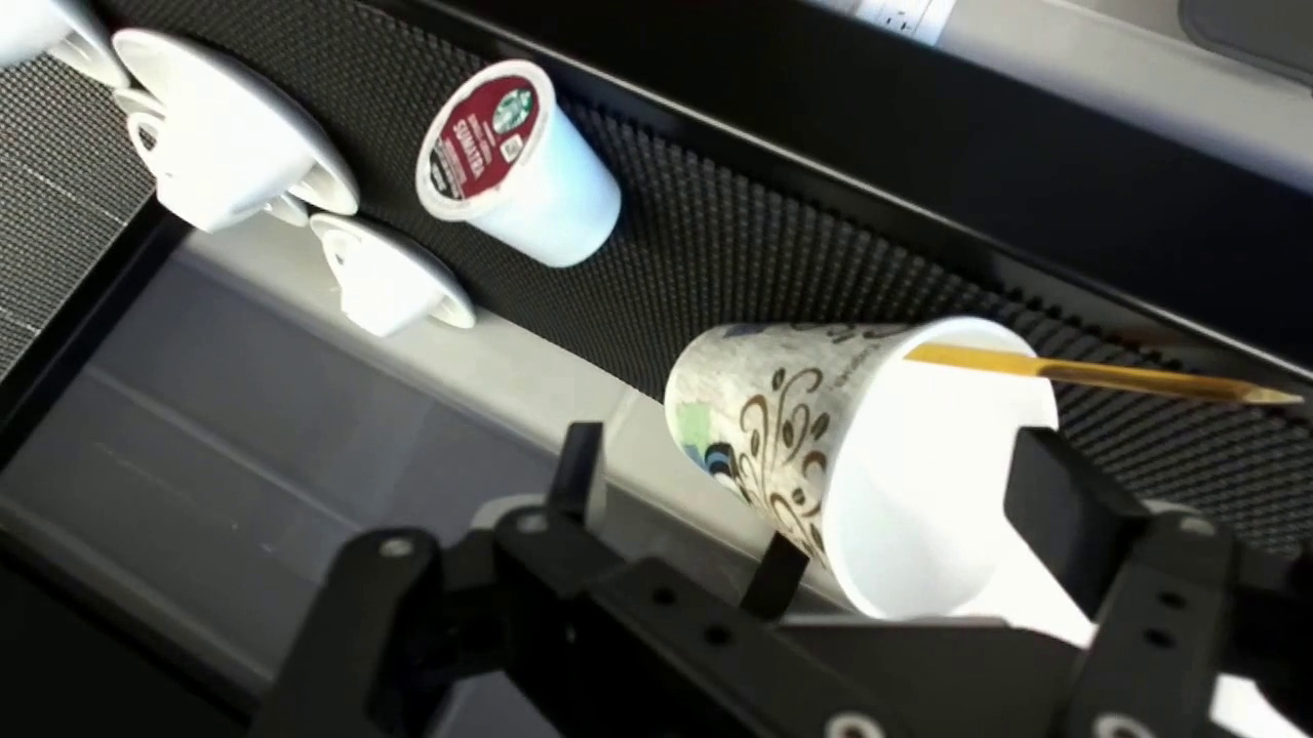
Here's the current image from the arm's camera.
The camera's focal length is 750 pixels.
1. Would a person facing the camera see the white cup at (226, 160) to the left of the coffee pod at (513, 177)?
no
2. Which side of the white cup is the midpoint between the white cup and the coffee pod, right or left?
right
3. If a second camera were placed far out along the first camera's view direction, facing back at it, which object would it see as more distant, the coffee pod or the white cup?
the coffee pod
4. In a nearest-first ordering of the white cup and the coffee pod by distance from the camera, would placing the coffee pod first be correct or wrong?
correct
